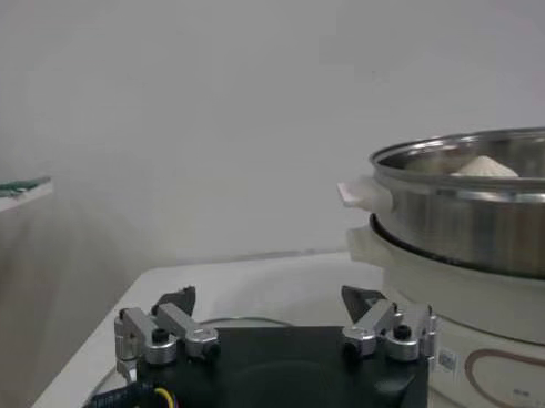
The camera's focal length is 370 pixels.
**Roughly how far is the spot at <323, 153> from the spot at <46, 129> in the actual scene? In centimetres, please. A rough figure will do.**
Around 54 centimetres.

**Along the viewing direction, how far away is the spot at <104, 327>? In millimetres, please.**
539 millimetres, roughly.

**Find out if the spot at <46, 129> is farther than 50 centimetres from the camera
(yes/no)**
Yes

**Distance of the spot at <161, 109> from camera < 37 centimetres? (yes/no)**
No

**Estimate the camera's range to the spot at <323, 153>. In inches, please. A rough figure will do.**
27 inches or so.

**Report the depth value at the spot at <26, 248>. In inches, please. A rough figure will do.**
I'd estimate 30 inches.

